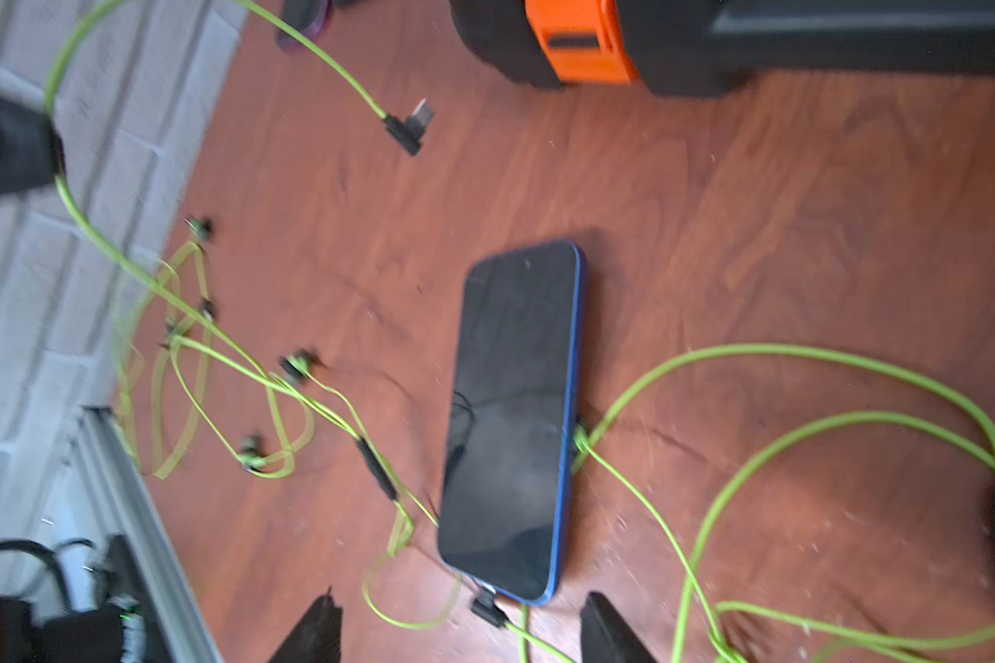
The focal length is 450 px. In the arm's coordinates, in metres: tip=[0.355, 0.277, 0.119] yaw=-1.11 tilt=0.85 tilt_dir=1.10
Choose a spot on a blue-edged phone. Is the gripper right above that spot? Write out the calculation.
Blue-edged phone: at (512, 416)
Where the gripper would land: (465, 622)
Offset right in the image: about -0.038 m (as if seen from straight overhead; perspective puts the point's pixel right of the landing spot)
Offset up in the image: about 0.050 m
Image right, in the arm's axes = (cos(yaw), sin(yaw)) = (cos(-1.11), sin(-1.11)) = (0.445, -0.896)
Image up, in the arm's axes = (-sin(yaw), cos(yaw)) = (0.896, 0.445)
Move = offset right * image right + offset up * image up = -0.038 * (0.445, -0.896) + 0.050 * (0.896, 0.445) = (0.028, 0.056) m
Target = tip + move = (0.355, 0.277) + (0.028, 0.056) = (0.383, 0.333) m
Distance to move = sqrt(0.028^2 + 0.056^2) = 0.063 m
Lined up (within 0.02 m)? 0.063 >= 0.02, so no
